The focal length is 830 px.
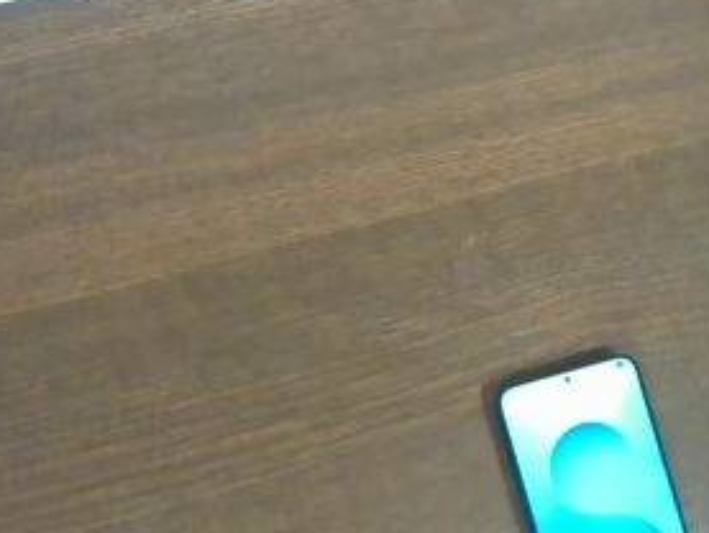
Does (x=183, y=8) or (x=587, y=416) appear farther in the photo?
(x=183, y=8)

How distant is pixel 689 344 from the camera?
41.7 centimetres

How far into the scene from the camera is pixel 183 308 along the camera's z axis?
1.367 ft

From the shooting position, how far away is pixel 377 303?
419 millimetres

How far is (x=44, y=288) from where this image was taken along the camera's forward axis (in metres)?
0.42

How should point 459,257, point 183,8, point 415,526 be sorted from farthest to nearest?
point 183,8
point 459,257
point 415,526

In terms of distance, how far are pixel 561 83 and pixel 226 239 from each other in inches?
7.70

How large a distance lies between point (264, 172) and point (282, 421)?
12.3cm

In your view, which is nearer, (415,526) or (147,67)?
(415,526)

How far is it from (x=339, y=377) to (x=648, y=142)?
0.21 meters

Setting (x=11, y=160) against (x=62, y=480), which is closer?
(x=62, y=480)

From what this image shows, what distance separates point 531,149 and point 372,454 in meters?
0.18

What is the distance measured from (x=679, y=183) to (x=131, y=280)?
28.6cm

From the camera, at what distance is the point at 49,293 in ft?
1.37

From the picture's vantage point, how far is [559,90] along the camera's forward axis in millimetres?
450

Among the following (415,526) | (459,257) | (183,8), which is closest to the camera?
(415,526)

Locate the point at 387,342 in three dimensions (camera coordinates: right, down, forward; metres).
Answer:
(0.017, 0.037, 0.415)

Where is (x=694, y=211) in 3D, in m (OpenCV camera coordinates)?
(0.186, -0.032, 0.436)

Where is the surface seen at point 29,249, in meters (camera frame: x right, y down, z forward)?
(-0.146, -0.006, 0.422)

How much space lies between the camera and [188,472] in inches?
15.65

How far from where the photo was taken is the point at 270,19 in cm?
45.5

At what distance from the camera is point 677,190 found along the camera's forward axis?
0.44 meters

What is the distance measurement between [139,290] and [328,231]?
0.09 metres
